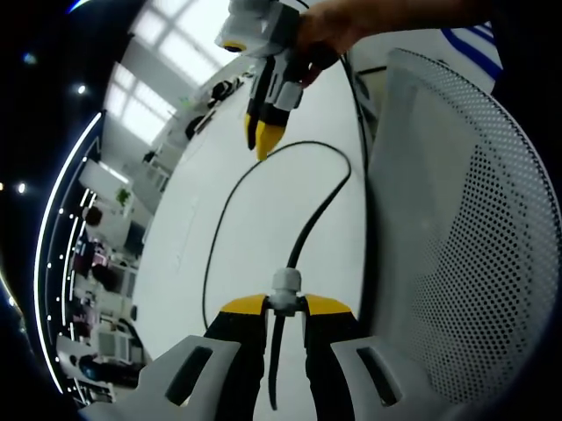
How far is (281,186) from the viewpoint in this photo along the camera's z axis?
1.405ft

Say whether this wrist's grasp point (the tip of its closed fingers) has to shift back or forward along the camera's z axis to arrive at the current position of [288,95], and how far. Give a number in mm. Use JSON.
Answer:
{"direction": "forward", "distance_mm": 39}

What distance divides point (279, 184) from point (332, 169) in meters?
0.13

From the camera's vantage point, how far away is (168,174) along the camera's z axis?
2811 mm

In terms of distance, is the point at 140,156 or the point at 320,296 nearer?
the point at 320,296

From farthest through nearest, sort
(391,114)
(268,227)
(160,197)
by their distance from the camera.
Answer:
(160,197) → (268,227) → (391,114)

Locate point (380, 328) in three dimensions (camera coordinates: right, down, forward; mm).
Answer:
(136, 165, 198)

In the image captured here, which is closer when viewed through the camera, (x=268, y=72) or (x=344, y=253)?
(x=268, y=72)

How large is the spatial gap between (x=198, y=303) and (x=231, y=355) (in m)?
0.47

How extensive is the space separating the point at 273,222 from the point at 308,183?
0.11 metres

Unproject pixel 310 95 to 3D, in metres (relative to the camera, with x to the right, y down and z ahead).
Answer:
(0.092, -0.405, 0.551)

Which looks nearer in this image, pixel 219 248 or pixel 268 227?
pixel 268 227

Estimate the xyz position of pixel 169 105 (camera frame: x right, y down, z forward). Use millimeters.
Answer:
(-1975, -1837, 2382)

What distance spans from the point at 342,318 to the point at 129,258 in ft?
11.01

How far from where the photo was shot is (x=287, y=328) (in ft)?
0.89

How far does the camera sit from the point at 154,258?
72.5cm

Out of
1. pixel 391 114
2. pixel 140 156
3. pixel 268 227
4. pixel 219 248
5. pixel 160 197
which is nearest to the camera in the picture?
pixel 391 114

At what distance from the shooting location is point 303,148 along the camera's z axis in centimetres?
44.4

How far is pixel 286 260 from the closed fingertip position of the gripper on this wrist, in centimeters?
22.1

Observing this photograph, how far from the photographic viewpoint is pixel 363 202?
29.8 cm

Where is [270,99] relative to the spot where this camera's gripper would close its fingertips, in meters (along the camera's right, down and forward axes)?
(-0.018, -0.173, 0.049)

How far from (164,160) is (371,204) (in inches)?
137.25

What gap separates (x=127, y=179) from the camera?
4.11 m

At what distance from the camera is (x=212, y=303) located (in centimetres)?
39.1

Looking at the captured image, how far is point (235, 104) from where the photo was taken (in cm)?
98.3

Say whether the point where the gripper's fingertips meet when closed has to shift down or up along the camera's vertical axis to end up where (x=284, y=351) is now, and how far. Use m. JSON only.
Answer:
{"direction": "down", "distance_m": 0.181}

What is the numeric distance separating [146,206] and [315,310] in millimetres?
1793
